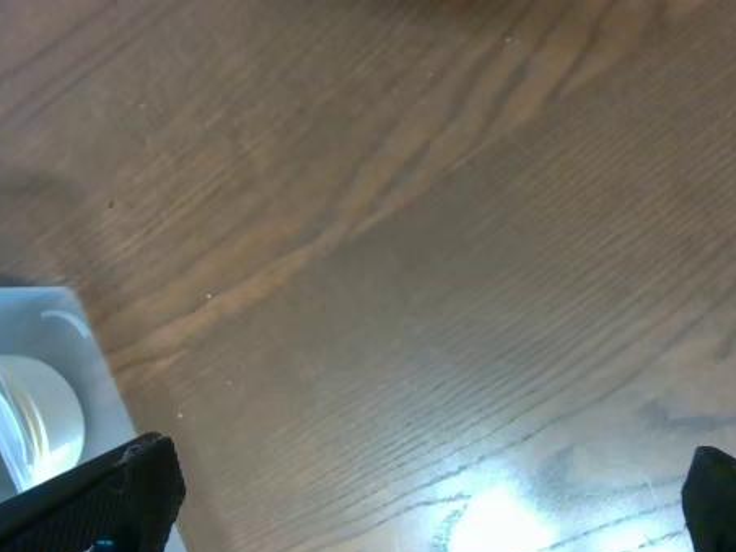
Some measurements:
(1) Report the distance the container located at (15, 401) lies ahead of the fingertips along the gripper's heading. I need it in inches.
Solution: 6.1 inches.
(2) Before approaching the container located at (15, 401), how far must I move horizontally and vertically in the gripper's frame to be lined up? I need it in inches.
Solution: Left: 8.6 inches, down: 3.8 inches.
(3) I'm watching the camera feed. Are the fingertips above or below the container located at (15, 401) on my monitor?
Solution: Below.
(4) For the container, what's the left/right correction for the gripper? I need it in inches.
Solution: Left: 8.6 inches.
